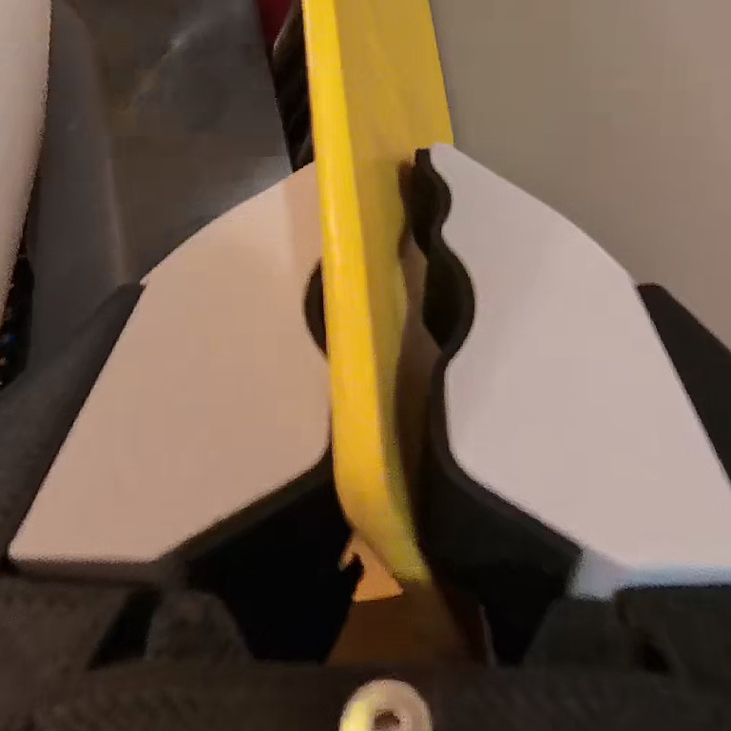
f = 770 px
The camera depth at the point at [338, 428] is 8.1 cm.
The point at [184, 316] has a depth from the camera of 9.2 cm.
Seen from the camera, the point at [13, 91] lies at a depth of 20.3 cm.
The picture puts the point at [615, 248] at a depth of 17.2 cm.
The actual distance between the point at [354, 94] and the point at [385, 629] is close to 7.4 cm.
